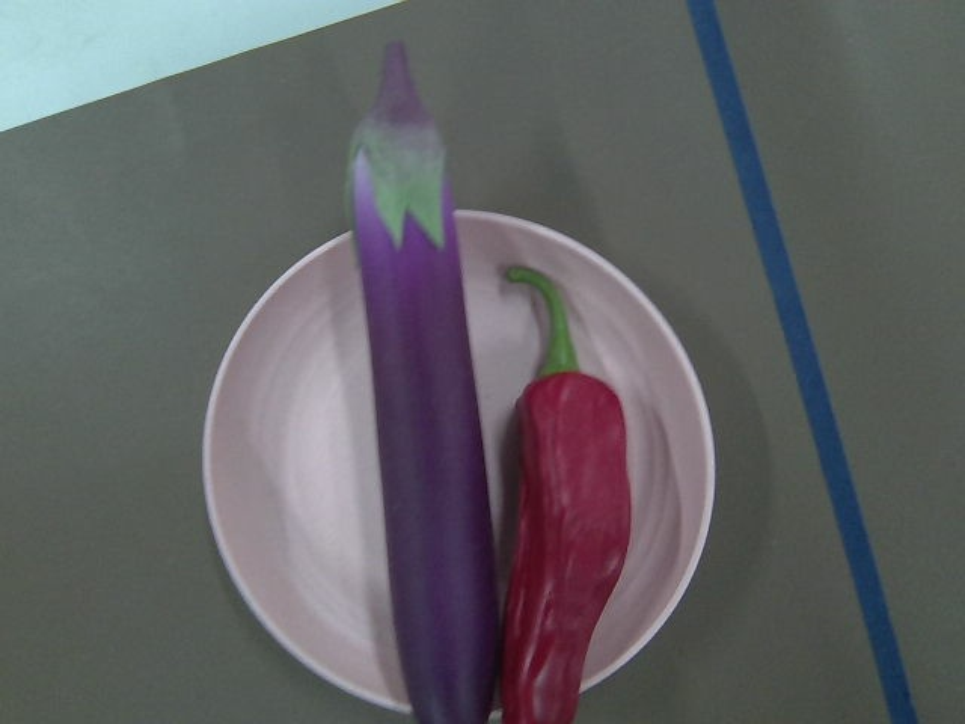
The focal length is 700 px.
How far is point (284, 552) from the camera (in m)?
0.292
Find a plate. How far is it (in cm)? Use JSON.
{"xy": [302, 453], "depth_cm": 29.7}
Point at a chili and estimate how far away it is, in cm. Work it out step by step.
Location: (570, 557)
Edges: (520, 495), (629, 497)
Apparent size = sqrt((629 - 520)**2 + (497 - 495)**2) = 109 px
Real size ~ 4.2 cm
Distance from the camera = focal length * real size / apparent size = 700 * 4.2 / 109 = 27.0 cm
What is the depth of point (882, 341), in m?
0.277
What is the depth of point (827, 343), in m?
0.279
